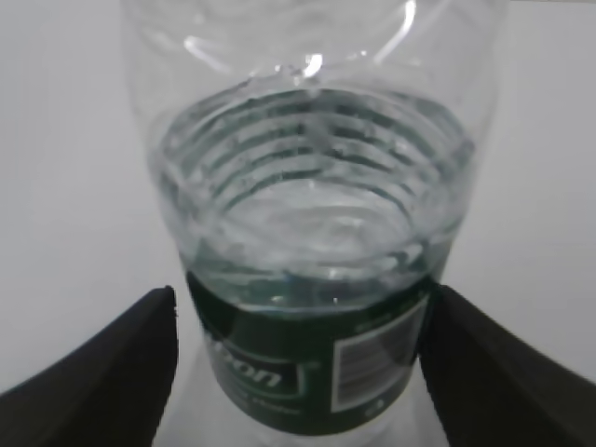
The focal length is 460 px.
Input: Is it true that the bottle at pixel x=313, y=129 is within 3 centimeters of the gripper's pointing axis? Reply YES or NO.
Output: YES
Input: With respect to the camera, is the dark green label at pixel x=315, y=374 moved farther or closer when it's brought to the bottle at pixel x=313, y=129?
Output: farther
Input: To drag the dark green label at pixel x=315, y=374 across to the bottle at pixel x=313, y=129, does it go up or down in the image?
Output: up
